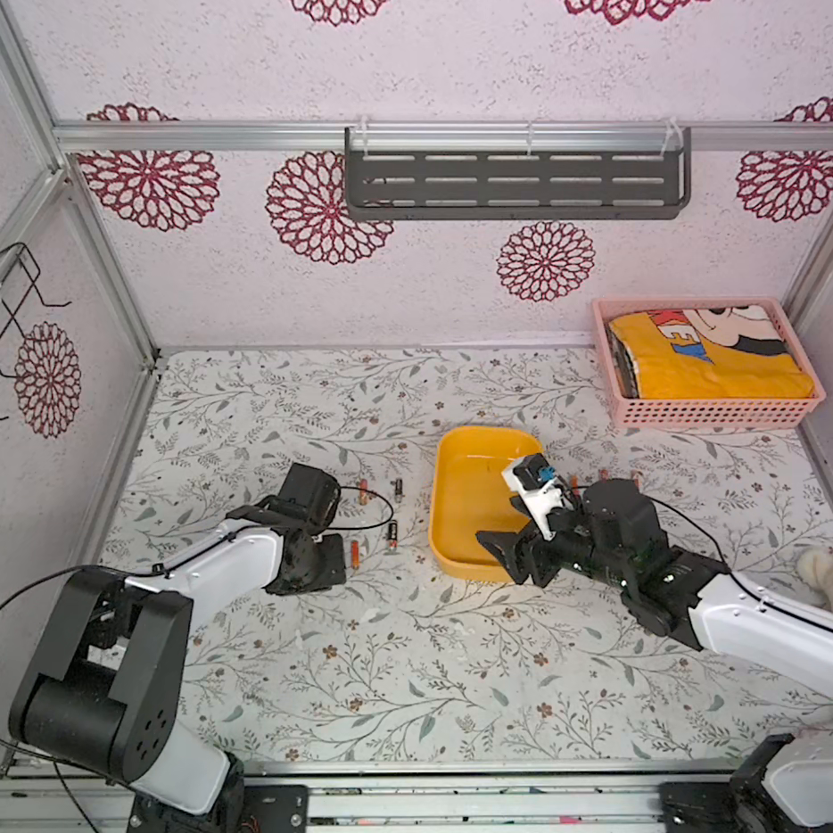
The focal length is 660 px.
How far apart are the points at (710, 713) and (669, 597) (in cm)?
33.3
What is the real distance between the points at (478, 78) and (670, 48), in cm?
25.6
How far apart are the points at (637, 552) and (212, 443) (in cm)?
73.6
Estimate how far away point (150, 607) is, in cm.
47.0
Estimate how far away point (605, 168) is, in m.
0.951
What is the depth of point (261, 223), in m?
1.081
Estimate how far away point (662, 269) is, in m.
1.173
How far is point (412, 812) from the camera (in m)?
0.772
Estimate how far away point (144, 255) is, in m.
1.124
